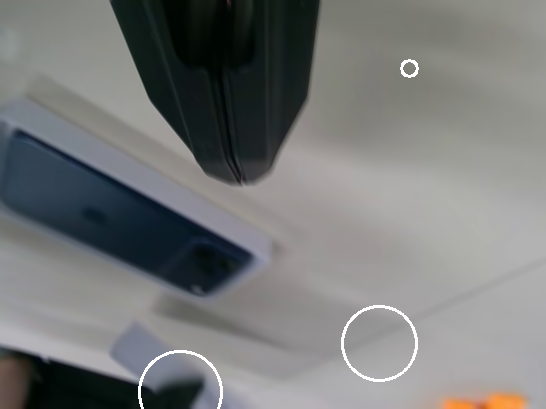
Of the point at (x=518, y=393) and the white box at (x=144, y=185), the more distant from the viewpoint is the point at (x=518, y=393).
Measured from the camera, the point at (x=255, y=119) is 66 mm away.
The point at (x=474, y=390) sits 357 mm from the camera.
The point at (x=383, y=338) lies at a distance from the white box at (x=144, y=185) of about 244 mm.
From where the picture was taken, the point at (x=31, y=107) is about 176 mm away.
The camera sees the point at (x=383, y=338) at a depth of 301 mm.
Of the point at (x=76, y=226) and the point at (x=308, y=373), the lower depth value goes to the point at (x=76, y=226).
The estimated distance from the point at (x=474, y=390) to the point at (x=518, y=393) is 44 mm.
